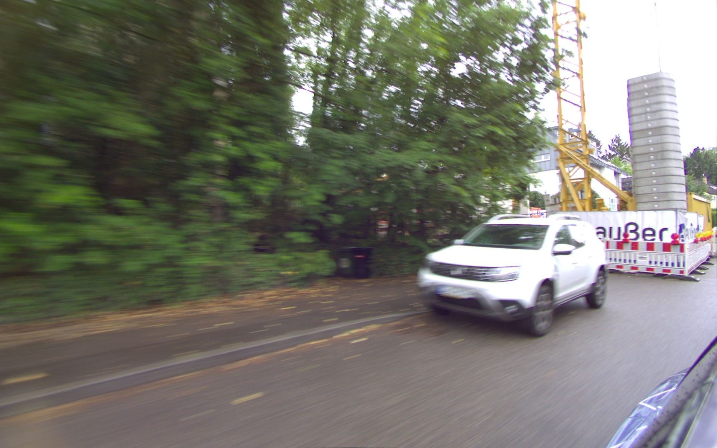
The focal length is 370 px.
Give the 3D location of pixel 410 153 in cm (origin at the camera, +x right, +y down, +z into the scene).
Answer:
(137, -154, 895)

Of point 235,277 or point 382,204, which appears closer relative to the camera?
point 235,277

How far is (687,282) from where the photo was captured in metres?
10.0

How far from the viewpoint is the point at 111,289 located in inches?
228

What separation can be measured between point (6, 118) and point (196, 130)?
8.04ft

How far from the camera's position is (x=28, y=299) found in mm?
5154

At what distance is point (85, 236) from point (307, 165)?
4835 mm

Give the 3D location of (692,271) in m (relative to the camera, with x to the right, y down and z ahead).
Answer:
(9.55, 1.39, 10.45)

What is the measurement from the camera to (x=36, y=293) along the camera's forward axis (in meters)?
5.23

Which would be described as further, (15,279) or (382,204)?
(382,204)

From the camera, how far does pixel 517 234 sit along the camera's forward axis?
7.92 metres

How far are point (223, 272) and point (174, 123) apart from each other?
3176 millimetres

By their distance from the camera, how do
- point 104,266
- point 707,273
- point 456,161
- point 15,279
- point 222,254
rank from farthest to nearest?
point 707,273, point 456,161, point 222,254, point 104,266, point 15,279

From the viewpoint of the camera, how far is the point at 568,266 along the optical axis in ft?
18.6

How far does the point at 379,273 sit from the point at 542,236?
18.8ft

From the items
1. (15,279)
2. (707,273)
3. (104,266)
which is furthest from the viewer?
(707,273)

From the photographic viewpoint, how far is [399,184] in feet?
29.3

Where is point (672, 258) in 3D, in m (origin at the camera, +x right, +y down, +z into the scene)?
(9.39, 1.09, 10.93)

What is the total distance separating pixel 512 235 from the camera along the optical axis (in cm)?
703

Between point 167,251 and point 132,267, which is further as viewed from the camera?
point 167,251

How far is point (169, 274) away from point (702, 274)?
48.8ft

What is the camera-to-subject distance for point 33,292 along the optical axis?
517 centimetres

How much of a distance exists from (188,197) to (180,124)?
2198 mm
